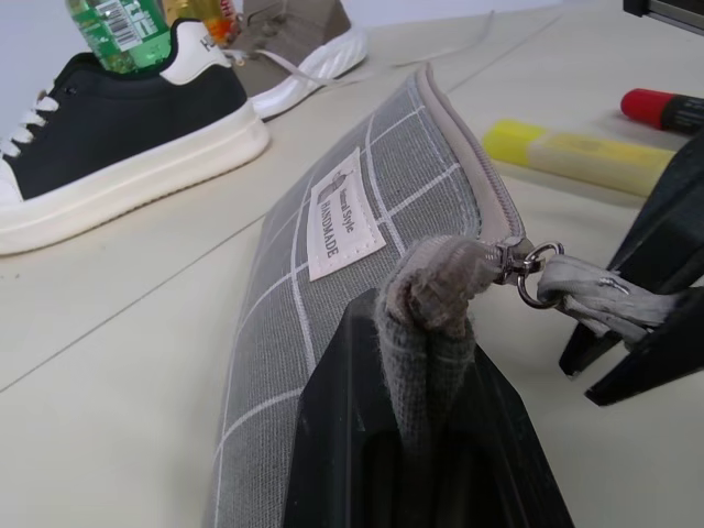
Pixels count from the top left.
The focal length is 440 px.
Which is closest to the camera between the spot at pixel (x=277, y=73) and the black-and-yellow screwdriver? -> Not visible.
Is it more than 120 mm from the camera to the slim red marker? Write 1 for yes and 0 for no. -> 1
